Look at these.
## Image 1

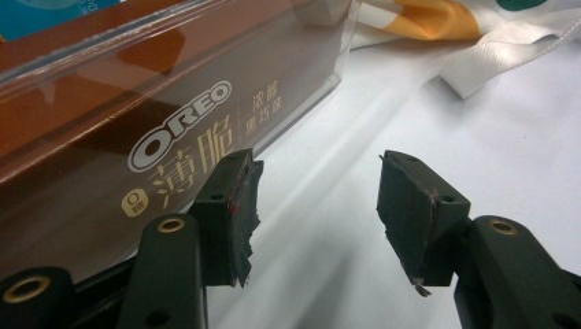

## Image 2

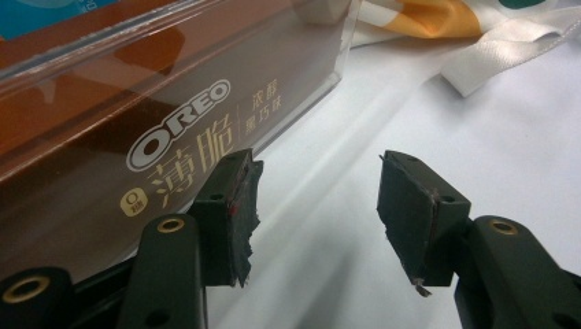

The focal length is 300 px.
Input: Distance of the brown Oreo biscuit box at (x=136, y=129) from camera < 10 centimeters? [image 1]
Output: yep
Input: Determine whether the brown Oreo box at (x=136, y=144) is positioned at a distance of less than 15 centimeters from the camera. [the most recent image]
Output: yep
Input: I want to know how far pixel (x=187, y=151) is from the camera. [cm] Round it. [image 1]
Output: 10
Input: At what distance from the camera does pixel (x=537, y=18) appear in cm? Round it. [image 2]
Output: 23
